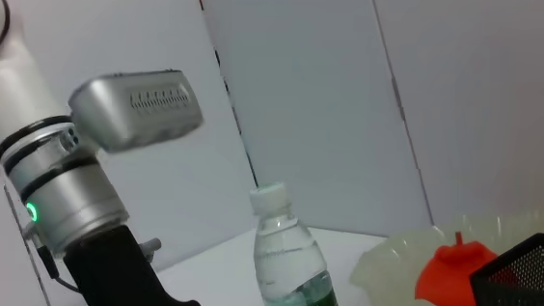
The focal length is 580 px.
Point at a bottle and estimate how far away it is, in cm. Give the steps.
Position in the image: (294, 281)
Edge pixels: (263, 298), (330, 279)
Size in pixels = sqrt((330 - 263)**2 + (298 - 279)**2) = 70 px
Real size ~ 5.7 cm
Depth = focal length * real size / size in pixels = 580 * 5.7 / 70 = 47.2 cm
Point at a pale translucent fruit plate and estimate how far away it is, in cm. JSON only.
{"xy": [388, 269], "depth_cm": 60.4}
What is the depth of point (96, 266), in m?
0.40
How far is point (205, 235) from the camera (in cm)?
103.1
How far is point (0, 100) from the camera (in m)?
0.43
